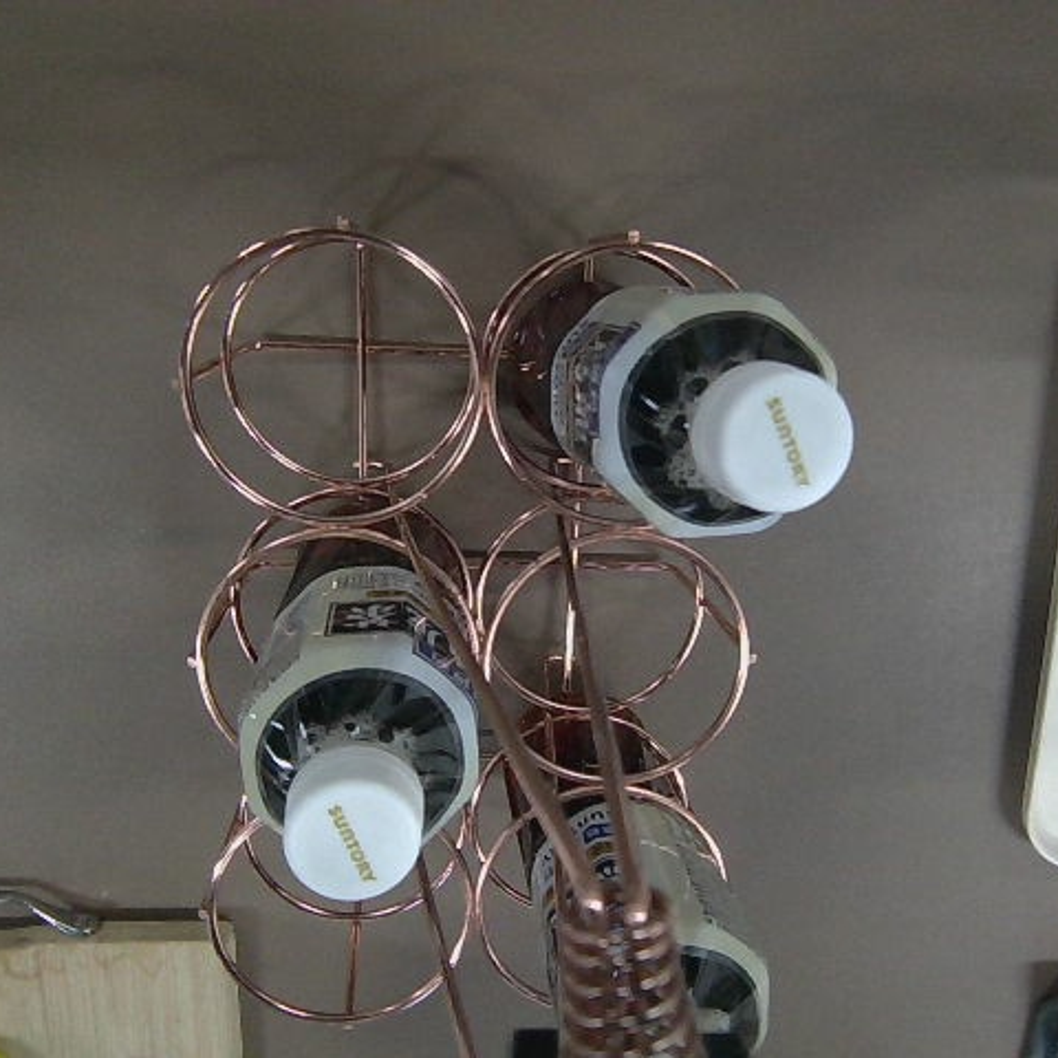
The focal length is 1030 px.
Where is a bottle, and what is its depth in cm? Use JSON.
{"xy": [373, 717], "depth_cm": 26.1}
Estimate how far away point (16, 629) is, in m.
0.429
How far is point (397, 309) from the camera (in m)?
0.402
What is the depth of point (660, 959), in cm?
23.4
